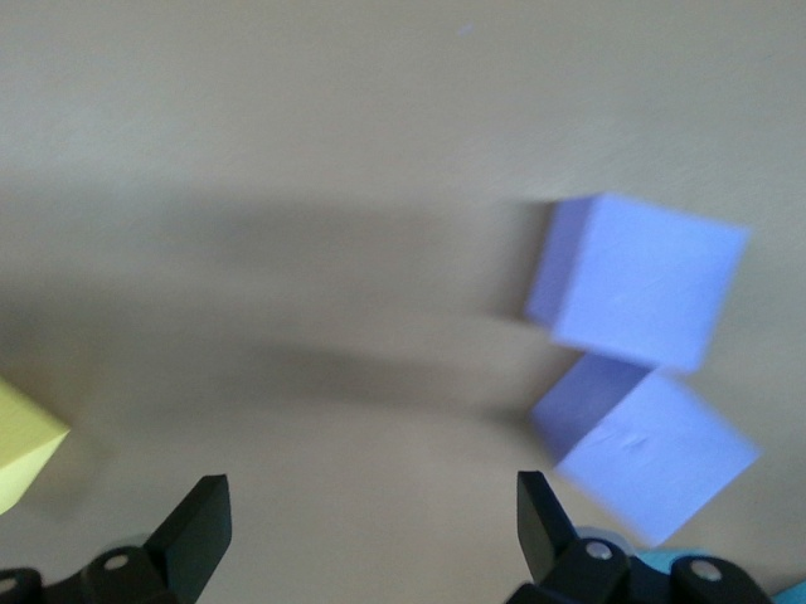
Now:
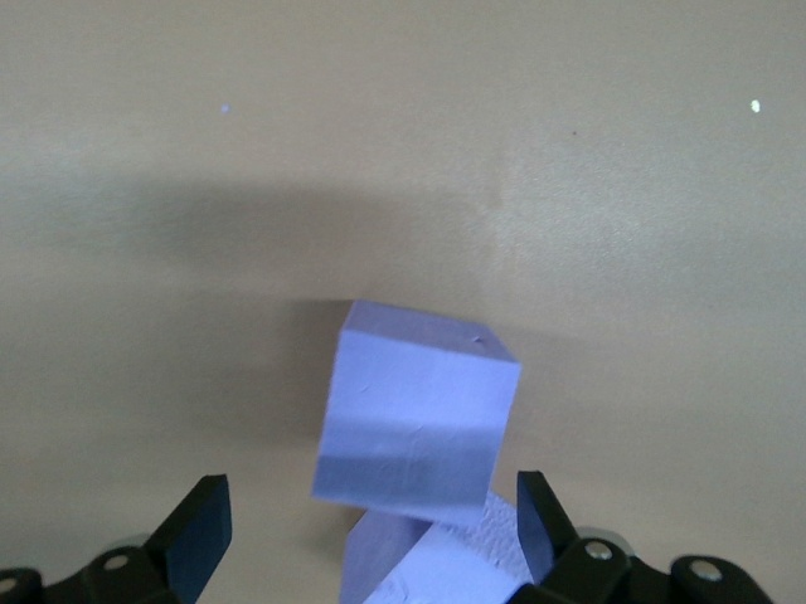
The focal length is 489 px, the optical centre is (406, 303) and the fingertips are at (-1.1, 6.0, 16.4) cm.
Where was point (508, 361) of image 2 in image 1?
[732, 229]
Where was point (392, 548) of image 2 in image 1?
[604, 396]
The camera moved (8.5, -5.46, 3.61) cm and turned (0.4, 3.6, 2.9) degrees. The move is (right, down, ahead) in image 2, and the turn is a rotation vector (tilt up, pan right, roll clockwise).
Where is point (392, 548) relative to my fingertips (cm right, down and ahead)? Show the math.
Match in image 1: (604, 396)
Lens distortion: small
Without the rotation = (604, 396) rotated by (-0.4, -3.6, -2.9) degrees = (574, 388)
Parallax in x = 574 - 392 = 182 px
Pixels from centre = 574 - 406 = 168 px
Depth = (focal length * move right - pixels from centre * move ahead) / parallax = (489 * 8.5 - 168 * 3.61) / 182 = (4156.5 - 606.48) / 182 = 3550.02 / 182 = 19.5 cm
Right of the camera = (x - centre x) * depth / focal length = (392 - 406) * 19.5 / 489 = -0.6 cm
Down from the camera = (y - centre y) * depth / focal length = (548 - 303) * 19.5 / 489 = 9.8 cm
From the fingertips = (right, down, depth) - fingertips = (-0.6, 9.8, 19.5) - (-1.1, 6.0, 16.4) = (0.5, 3.8, 3.1) cm
Between the fingers? no
